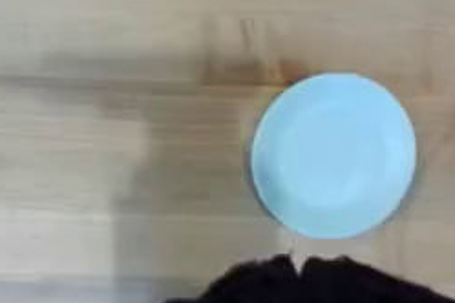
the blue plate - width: 12 cm
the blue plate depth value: 46 cm
